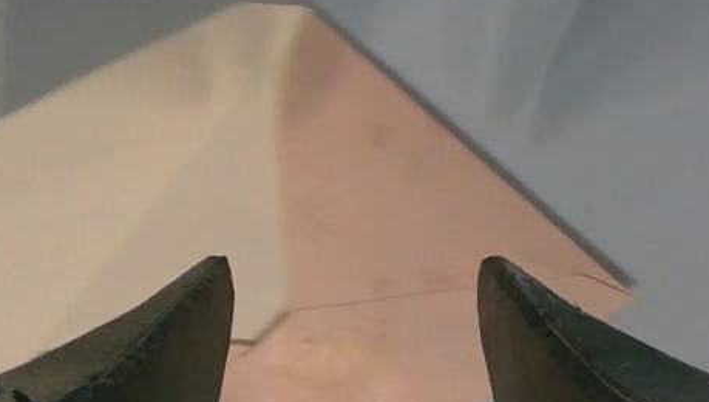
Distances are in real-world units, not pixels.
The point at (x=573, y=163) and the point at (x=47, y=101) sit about 0.135 metres from each other.
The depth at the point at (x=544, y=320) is 0.102 metres.
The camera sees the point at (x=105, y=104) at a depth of 0.171 metres.
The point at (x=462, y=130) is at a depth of 0.162 metres.
